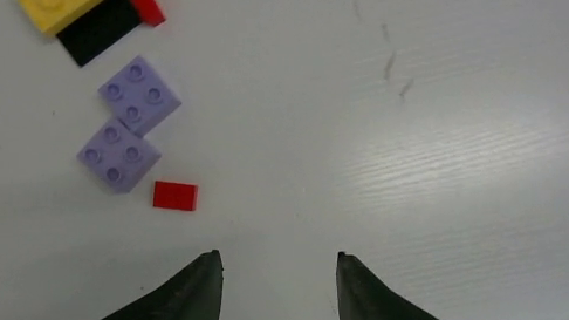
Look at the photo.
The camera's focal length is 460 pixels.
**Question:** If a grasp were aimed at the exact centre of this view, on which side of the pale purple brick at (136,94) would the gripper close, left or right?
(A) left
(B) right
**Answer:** (B) right

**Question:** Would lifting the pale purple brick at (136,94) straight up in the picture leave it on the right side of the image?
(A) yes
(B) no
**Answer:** (B) no

